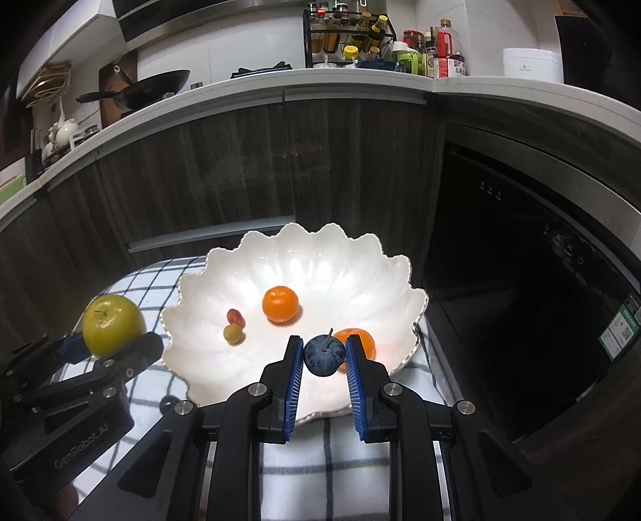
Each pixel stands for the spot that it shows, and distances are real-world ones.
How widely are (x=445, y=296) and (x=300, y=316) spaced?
0.532 metres

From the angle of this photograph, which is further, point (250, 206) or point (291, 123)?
point (250, 206)

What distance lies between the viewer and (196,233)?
0.655m

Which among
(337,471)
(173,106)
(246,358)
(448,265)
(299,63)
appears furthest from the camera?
(299,63)

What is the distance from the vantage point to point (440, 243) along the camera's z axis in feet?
2.160

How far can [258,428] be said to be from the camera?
64 mm

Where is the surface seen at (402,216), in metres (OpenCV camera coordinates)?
(0.235, -0.179, 0.696)

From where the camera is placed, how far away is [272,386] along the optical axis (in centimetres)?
8.2

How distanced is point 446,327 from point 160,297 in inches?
28.94

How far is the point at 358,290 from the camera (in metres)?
0.320

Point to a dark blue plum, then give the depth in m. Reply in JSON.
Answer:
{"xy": [323, 356], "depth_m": 0.109}

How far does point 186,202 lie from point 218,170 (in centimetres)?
13.5

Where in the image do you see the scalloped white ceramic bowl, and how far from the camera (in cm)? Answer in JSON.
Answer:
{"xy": [361, 265], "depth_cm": 32.6}

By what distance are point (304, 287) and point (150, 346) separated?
0.802 feet

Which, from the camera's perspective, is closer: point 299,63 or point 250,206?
point 250,206

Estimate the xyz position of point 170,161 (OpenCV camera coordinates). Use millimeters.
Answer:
(-406, -304, 511)

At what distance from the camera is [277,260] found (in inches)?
14.26

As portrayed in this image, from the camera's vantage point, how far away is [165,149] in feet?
1.597

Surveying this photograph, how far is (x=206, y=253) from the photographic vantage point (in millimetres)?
700
